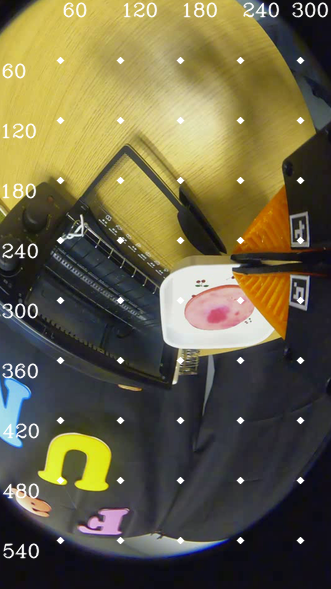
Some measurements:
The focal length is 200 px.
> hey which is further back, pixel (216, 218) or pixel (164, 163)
pixel (216, 218)
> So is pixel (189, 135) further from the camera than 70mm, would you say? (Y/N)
Y
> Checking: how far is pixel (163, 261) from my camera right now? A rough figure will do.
294mm
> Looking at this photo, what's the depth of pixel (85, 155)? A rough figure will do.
175mm
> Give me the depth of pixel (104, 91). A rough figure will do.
111mm
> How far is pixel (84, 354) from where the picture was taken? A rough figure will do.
196mm
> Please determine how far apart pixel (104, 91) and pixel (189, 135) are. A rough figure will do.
119mm
